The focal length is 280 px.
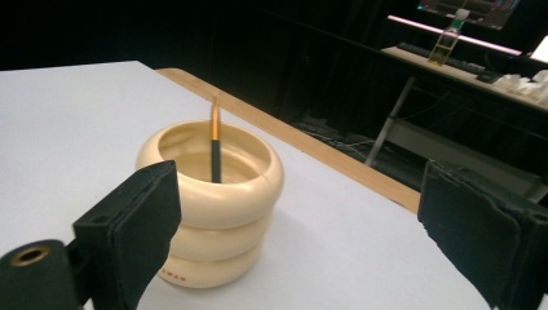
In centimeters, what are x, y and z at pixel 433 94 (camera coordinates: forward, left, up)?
(154.8, -88.7, 33.2)

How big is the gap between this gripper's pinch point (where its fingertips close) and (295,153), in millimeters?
310

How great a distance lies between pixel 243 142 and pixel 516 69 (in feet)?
5.180

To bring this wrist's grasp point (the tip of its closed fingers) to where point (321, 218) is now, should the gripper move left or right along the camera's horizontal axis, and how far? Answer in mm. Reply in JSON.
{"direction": "right", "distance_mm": 45}

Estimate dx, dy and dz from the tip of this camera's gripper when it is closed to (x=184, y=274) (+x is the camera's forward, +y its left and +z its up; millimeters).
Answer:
(82, 71, -77)

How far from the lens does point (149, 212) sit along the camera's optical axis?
0.072 meters

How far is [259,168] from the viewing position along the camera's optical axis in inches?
9.44

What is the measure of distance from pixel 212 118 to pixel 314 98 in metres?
2.101

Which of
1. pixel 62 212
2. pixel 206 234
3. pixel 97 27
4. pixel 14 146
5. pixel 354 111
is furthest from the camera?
pixel 354 111

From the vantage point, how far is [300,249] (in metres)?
0.271

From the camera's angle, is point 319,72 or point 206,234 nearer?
point 206,234

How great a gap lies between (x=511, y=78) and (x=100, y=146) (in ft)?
4.367

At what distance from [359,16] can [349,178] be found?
1.830m

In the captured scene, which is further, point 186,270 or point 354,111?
point 354,111

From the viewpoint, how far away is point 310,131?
212.8 centimetres

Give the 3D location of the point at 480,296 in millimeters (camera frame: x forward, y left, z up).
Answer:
(278, -206, -141)

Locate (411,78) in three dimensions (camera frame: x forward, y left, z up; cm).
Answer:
(143.7, -71.0, 39.4)

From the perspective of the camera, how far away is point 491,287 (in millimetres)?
66

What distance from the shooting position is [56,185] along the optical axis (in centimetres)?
26.1

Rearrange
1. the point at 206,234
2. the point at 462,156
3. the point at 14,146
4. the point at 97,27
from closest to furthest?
1. the point at 206,234
2. the point at 14,146
3. the point at 97,27
4. the point at 462,156

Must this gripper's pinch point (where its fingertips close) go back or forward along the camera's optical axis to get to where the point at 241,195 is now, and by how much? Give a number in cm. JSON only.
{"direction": "forward", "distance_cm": 5.8}

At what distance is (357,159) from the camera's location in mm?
1953

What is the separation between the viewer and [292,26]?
1135mm

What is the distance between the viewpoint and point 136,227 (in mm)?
66

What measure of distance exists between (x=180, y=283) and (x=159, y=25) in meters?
1.277

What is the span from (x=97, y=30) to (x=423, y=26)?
1473 mm

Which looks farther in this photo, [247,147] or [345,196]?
[345,196]
